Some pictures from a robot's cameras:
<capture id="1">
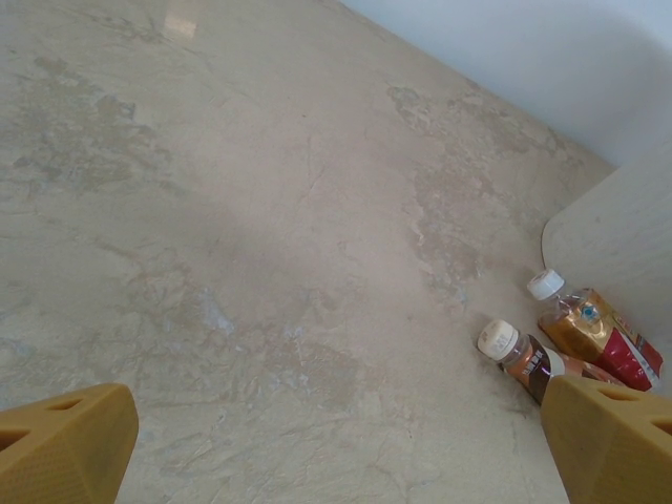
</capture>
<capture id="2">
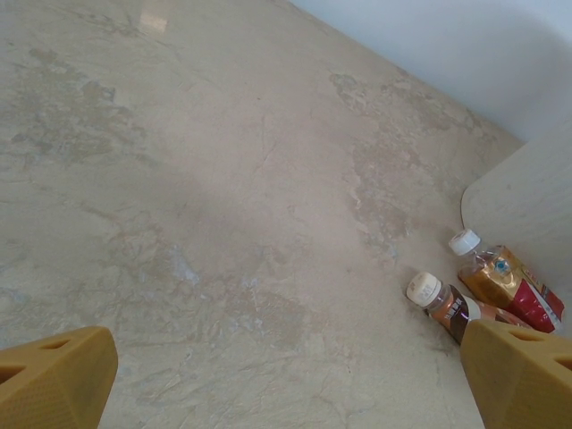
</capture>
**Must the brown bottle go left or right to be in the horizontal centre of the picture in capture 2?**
Left

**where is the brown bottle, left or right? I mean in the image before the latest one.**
Right

